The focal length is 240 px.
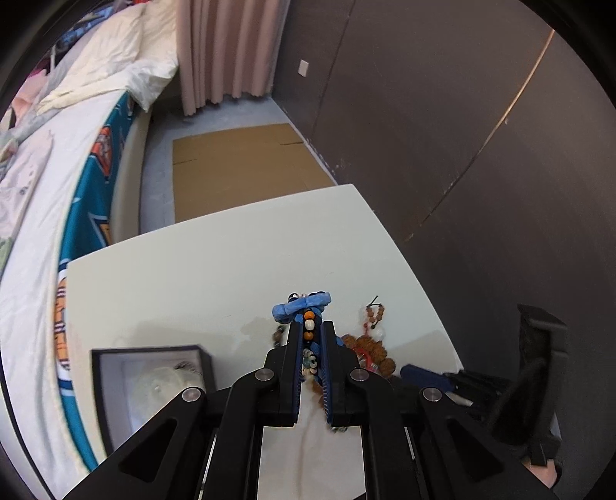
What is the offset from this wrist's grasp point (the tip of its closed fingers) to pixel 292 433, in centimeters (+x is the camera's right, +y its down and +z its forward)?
(-1.6, 12.0, 5.1)

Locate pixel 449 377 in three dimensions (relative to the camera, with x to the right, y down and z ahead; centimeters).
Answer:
(13.6, 10.8, 18.4)

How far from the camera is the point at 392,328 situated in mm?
252

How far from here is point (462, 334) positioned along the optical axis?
0.603m

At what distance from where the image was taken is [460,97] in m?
0.391

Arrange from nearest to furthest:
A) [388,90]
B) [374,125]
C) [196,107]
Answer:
[388,90] < [374,125] < [196,107]

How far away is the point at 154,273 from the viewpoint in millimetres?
225

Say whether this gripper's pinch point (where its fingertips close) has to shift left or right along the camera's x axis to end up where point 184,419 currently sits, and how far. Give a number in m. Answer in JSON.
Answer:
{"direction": "left", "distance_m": 0.035}

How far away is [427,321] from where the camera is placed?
0.861 feet

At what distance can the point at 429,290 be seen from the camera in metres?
0.707

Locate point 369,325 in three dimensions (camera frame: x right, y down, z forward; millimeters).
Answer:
(65, 64, 248)

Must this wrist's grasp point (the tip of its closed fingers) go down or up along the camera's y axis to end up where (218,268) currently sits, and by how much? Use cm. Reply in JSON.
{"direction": "up", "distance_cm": 3.3}

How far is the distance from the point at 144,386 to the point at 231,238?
19.2 cm

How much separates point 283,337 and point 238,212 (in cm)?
16.5

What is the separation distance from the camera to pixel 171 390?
0.159m

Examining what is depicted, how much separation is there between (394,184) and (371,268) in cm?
56.5

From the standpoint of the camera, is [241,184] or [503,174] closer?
[503,174]

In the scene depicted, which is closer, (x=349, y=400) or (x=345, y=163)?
(x=349, y=400)

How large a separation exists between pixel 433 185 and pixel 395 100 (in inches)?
12.12

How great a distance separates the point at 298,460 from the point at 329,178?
105.7 cm

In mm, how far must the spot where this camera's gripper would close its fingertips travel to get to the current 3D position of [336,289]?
137

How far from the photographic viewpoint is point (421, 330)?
0.837 ft

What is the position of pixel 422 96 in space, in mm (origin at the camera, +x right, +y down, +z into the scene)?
(323, -489, 492)

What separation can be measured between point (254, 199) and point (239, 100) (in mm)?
1017

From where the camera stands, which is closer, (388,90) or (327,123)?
(388,90)

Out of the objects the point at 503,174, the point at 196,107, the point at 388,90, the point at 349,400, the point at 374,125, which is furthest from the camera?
the point at 196,107

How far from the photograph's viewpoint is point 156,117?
3.533 ft
